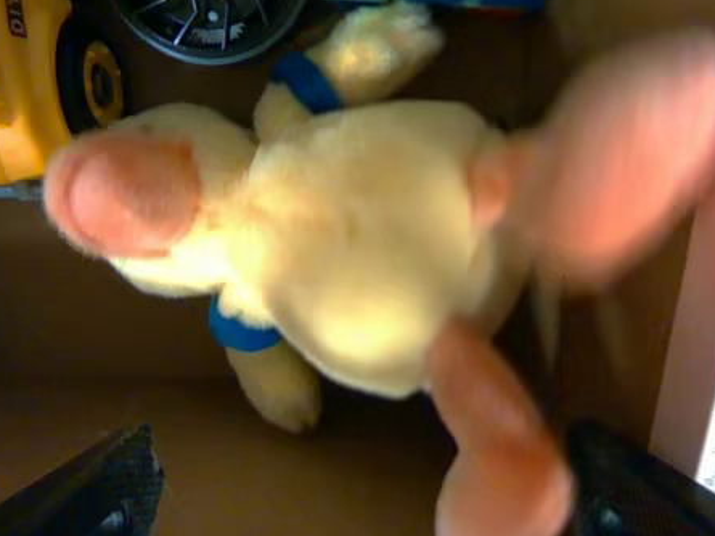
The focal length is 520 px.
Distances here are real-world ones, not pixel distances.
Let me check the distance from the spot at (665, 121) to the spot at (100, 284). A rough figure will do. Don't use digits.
seventeen centimetres
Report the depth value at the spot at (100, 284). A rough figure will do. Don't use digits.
seventeen centimetres
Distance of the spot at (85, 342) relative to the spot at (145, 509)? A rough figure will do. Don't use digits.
ten centimetres
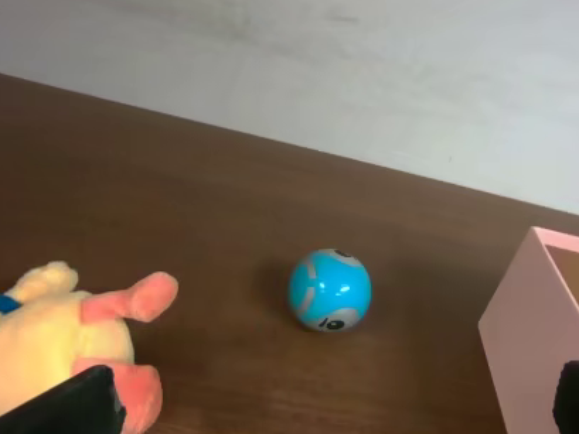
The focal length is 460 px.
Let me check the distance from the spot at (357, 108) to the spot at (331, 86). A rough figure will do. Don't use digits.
four centimetres
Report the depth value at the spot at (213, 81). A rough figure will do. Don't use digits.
sixty centimetres
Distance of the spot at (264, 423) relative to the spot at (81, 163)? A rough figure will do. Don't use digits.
thirty-four centimetres
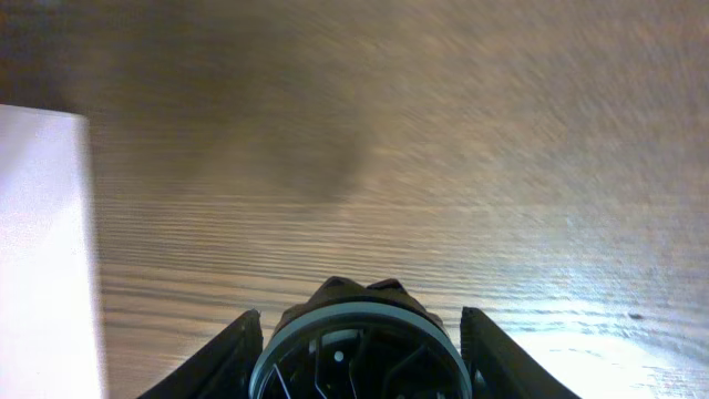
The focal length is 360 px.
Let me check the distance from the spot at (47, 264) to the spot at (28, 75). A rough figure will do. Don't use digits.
ten centimetres
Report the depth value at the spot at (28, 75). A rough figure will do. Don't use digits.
nineteen centimetres
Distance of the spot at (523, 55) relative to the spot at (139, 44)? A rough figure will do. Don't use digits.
eighteen centimetres
